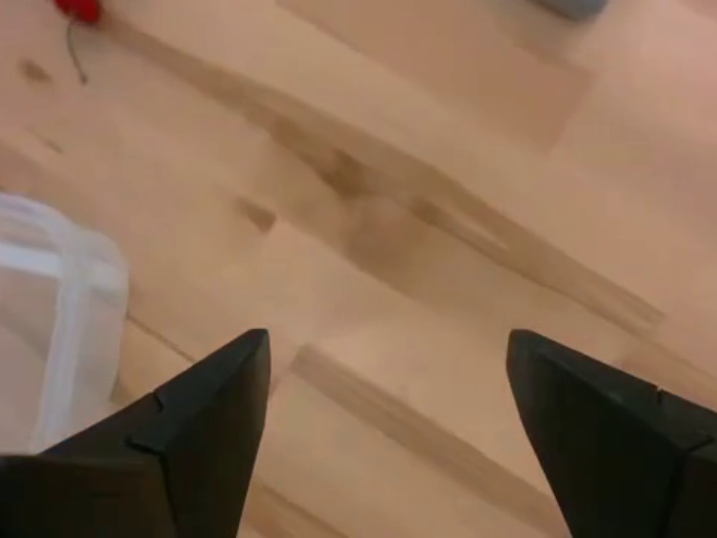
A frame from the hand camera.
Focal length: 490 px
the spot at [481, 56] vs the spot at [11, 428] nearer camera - The spot at [481, 56].
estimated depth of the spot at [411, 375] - 9 inches.
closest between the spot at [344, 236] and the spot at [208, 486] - The spot at [208, 486].
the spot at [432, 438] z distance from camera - 9 inches.
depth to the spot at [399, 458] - 9 inches.
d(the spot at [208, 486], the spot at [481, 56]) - 9 inches.
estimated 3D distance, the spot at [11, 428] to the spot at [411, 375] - 9 inches.
